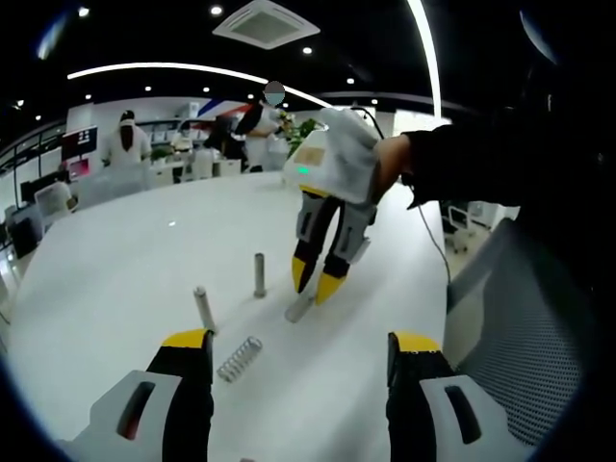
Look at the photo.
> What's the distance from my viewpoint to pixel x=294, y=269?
Somewhere near 0.245m.
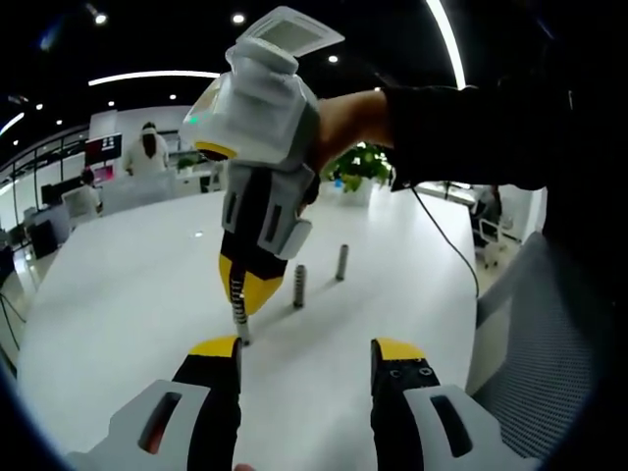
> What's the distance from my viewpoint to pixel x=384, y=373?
Somewhere near 0.076m.
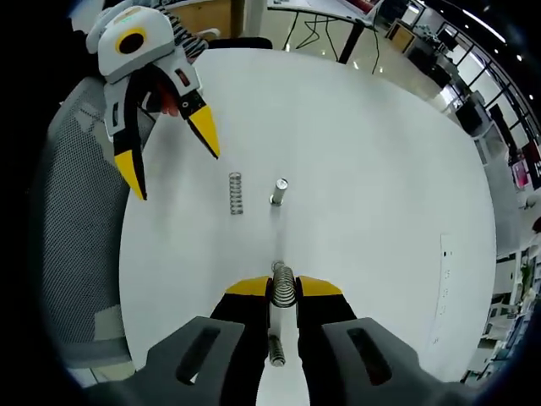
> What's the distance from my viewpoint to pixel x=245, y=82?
Somewhere near 0.286m.
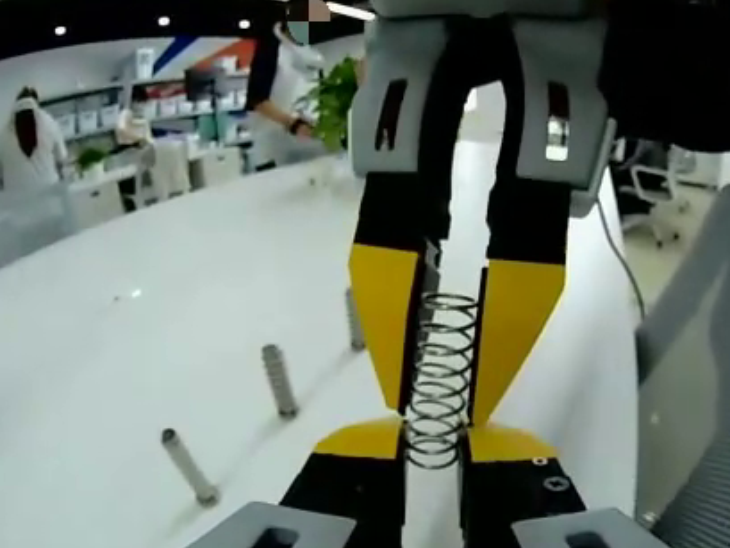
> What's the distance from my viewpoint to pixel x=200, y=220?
Somewhere near 0.812m.
